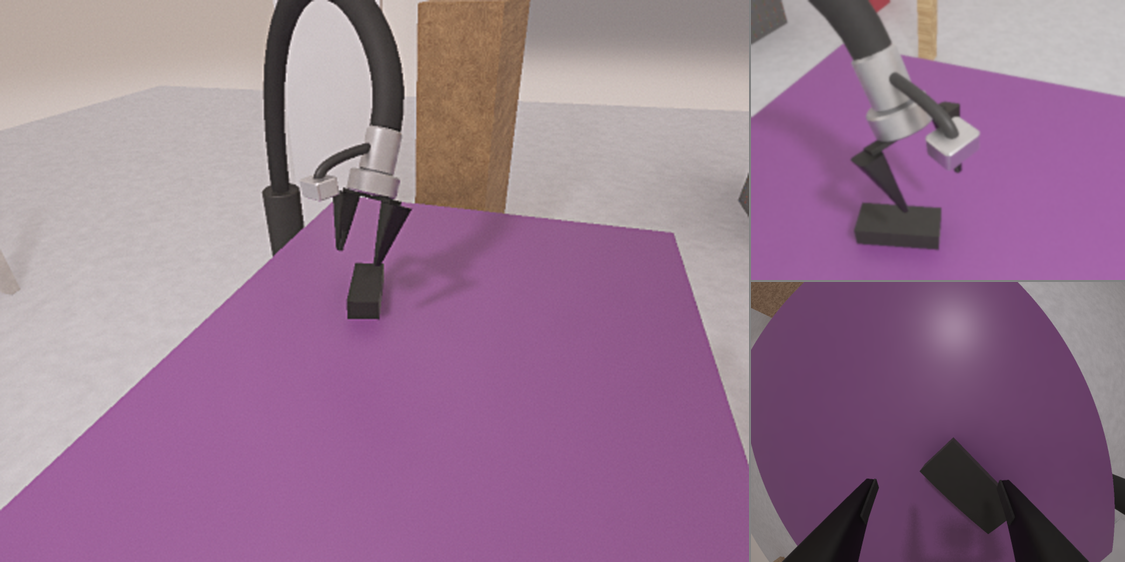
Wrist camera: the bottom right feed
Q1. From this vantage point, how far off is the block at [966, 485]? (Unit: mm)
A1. Roughly 172 millimetres.

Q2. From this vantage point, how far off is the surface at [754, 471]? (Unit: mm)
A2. Roughly 1134 millimetres.

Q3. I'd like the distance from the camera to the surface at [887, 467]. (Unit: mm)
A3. Roughly 215 millimetres.

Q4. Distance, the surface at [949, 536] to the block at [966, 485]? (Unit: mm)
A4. Roughly 105 millimetres.

